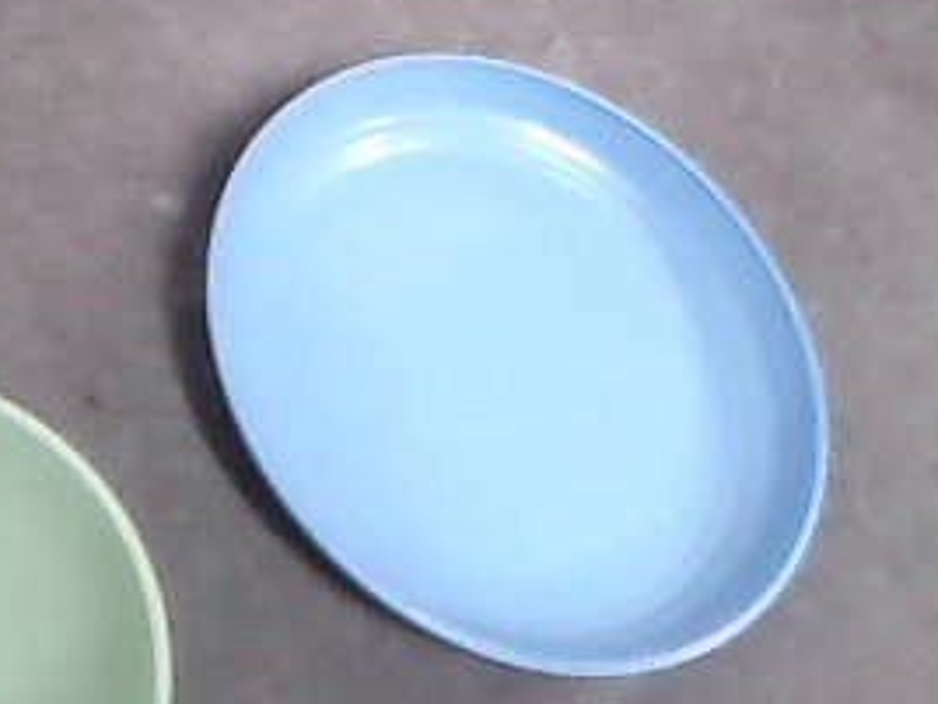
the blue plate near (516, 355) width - 0.199 metres
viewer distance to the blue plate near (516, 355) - 0.486 metres
